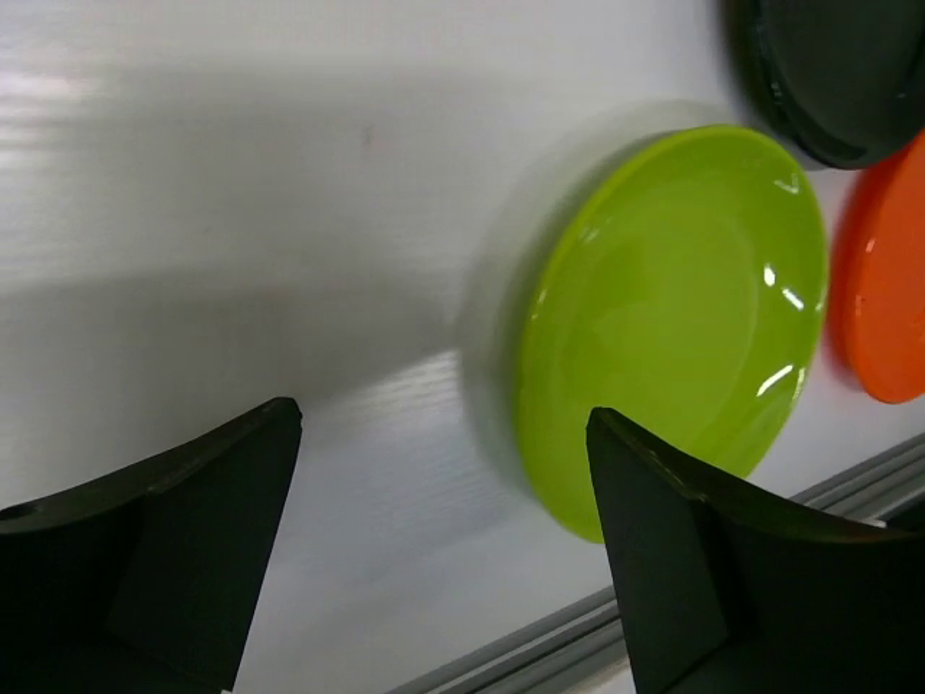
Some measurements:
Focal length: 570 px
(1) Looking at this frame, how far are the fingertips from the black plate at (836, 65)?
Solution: approx. 0.198 m
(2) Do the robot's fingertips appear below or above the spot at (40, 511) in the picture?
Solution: above
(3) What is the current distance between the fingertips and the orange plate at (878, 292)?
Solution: approx. 0.228 m
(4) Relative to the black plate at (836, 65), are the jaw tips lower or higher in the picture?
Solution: lower
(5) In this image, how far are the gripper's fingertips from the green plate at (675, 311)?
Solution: approx. 0.106 m
